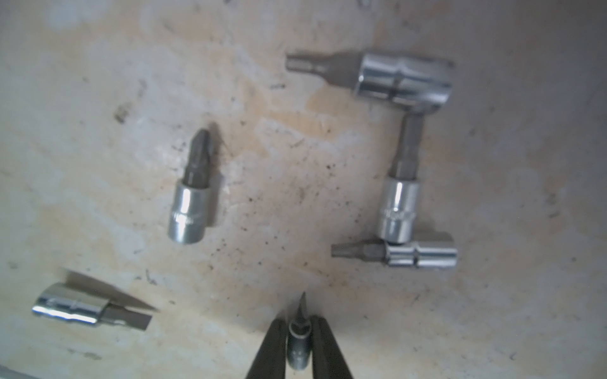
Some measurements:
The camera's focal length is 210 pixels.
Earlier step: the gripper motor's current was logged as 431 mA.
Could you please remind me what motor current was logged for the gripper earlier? 431 mA
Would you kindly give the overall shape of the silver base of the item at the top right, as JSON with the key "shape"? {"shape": "cylinder"}
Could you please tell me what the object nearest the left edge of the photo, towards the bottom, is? A metal socket bit
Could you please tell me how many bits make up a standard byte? Eight bits
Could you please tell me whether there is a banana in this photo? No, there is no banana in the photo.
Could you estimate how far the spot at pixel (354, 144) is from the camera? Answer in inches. 2.5
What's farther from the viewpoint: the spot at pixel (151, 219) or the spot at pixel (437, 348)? spot at pixel (437, 348)
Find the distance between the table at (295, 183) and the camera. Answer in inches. 2.7
